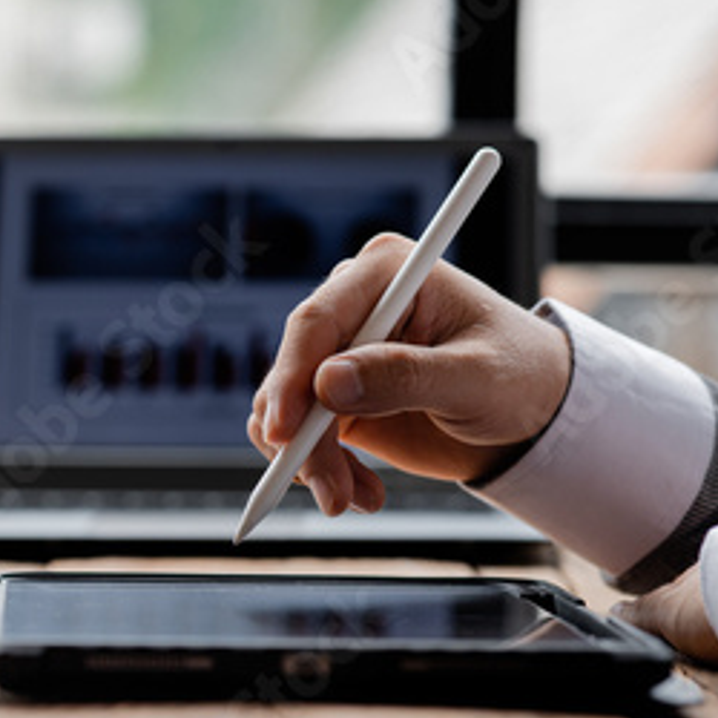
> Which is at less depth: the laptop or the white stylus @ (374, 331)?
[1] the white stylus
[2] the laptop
[1]
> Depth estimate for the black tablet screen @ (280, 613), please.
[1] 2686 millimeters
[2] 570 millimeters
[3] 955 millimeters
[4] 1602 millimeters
[2]
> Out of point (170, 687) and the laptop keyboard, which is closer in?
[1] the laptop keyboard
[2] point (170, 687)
[2]
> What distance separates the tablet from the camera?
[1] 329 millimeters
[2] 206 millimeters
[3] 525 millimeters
[3]
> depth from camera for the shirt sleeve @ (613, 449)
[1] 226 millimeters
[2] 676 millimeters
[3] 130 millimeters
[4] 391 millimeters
[2]
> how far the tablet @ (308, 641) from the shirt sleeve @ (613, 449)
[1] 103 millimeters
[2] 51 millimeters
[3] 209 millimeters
[3]
